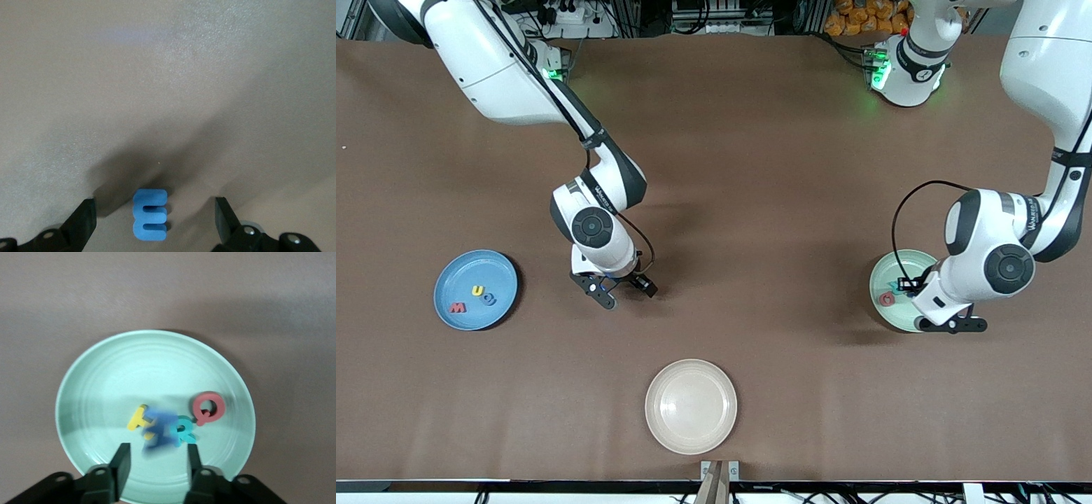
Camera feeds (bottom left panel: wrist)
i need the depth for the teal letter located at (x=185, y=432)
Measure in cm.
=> 22.7 cm.
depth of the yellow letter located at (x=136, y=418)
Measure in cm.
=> 22.6 cm.
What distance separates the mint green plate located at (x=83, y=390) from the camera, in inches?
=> 8.7 in.
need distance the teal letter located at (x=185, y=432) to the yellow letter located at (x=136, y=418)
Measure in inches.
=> 2.2 in.
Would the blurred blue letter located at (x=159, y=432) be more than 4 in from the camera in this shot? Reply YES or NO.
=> YES.
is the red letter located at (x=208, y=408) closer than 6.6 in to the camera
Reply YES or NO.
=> NO.
